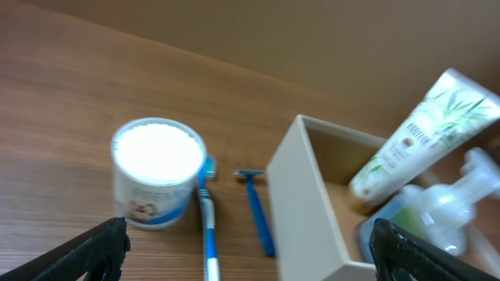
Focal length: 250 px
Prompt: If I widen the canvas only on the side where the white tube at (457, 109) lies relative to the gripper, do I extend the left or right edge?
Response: right

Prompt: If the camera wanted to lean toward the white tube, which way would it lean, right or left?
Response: right

